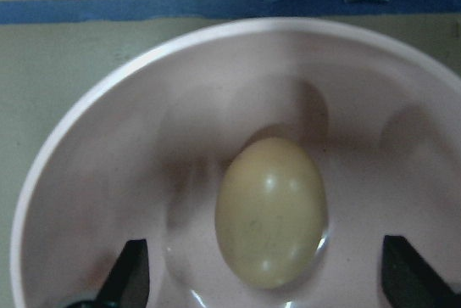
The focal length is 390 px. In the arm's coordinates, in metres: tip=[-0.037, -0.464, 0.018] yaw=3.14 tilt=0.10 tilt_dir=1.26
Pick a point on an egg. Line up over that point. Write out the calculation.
Egg: pixel (272, 213)
Spot straight below the gripper: (262, 249)
Gap right in the image ≈ 0.003 m
Gap up in the image ≈ 0.022 m
Image right, in the arm's axes = (cos(yaw), sin(yaw)) = (cos(3.14), sin(3.14)) = (-1.000, 0.002)
Image up, in the arm's axes = (-sin(yaw), cos(yaw)) = (-0.002, -1.000)
Move = gap right × image right + gap up × image up = 0.003 × (-1.000, 0.002) + 0.022 × (-0.002, -1.000) = (-0.003, -0.022) m
Target = tip + move = (-0.037, -0.464) + (-0.003, -0.022) = (-0.040, -0.486) m
Length of the move = √((-0.003)² + (-0.022)²) = 0.022 m
Lined up to begin with (within 0.02 m)? 0.022 ≥ 0.02, so no
